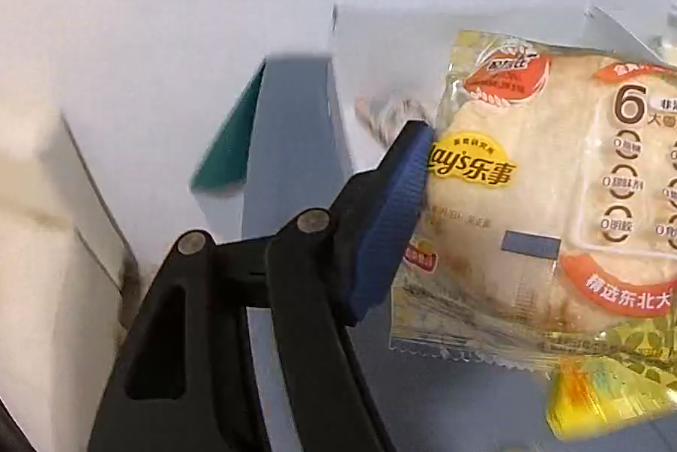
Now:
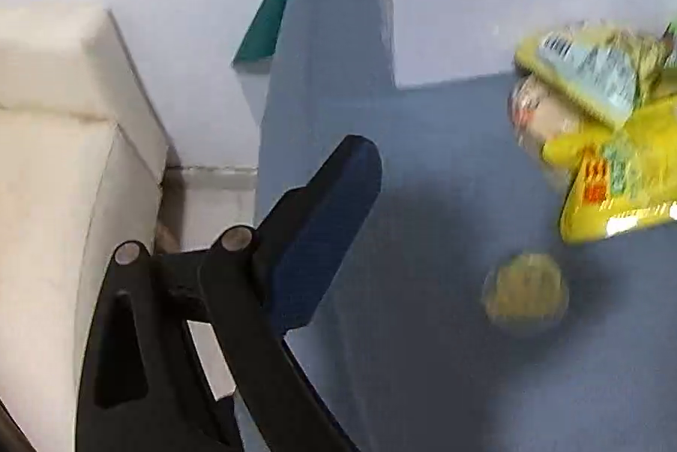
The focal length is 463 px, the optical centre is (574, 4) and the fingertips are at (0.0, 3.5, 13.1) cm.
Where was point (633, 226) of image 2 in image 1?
[620, 426]
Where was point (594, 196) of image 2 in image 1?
[579, 400]
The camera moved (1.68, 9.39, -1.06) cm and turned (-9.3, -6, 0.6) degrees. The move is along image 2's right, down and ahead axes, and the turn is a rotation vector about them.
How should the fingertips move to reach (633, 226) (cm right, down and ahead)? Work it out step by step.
Same point in image 1: (620, 426)
Lens distortion: too large to triangulate
Depth by eye ≈ 24.9 cm
Right of the camera ≈ 3.5 cm
Down from the camera ≈ 13.0 cm
From the fingertips = (right, down, depth) − fingertips = (3.5, 13.0, 24.9) − (0.0, 3.5, 13.1) = (3.5, 9.5, 11.8) cm
Between the fingers? no
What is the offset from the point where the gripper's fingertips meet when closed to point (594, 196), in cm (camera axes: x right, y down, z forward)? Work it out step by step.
Same point in image 1: (579, 400)
Lens distortion: too large to triangulate
Depth by eye ≈ 25.6 cm
Right of the camera ≈ 1.2 cm
Down from the camera ≈ 11.3 cm
From the fingertips = (right, down, depth) − fingertips = (1.2, 11.3, 25.6) − (0.0, 3.5, 13.1) = (1.2, 7.8, 12.5) cm
Between the fingers? no
